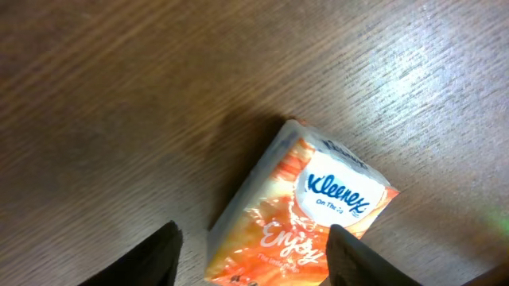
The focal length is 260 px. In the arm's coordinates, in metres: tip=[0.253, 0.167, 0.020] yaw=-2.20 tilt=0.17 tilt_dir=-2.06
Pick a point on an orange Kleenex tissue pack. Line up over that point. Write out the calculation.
Orange Kleenex tissue pack: pixel (306, 210)
Going straight down, the gripper lands at: (249, 226)
Offset right in the picture ≈ 0.022 m
Offset up in the picture ≈ 0.005 m
Picture right, in the arm's axes = (cos(yaw), sin(yaw)) = (cos(-2.20), sin(-2.20)) = (-0.589, -0.808)
Picture up, in the arm's axes = (-sin(yaw), cos(yaw)) = (0.808, -0.589)
Move = offset right × picture right + offset up × picture up = 0.022 × (-0.589, -0.808) + 0.005 × (0.808, -0.589) = (-0.009, -0.021) m
New position = tip + move = (0.253, 0.167) + (-0.009, -0.021) = (0.244, 0.146) m
Distance to move = √((-0.009)² + (-0.021)²) = 0.023 m
Lined up before moving (within 0.02 m)? 0.023 ≥ 0.02, so no
